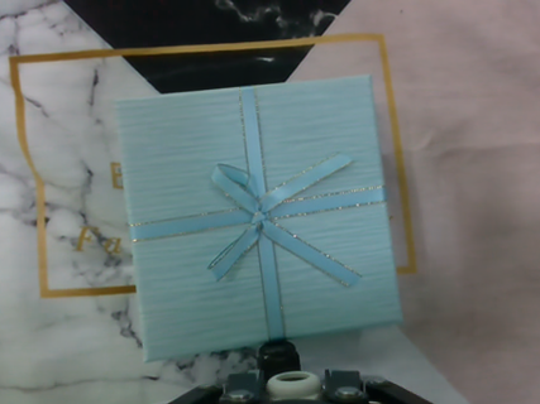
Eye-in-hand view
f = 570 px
How much is the width of the light-blue ribboned gift box seen at 253,177? No need to be exact. Spell it out. Fifteen centimetres
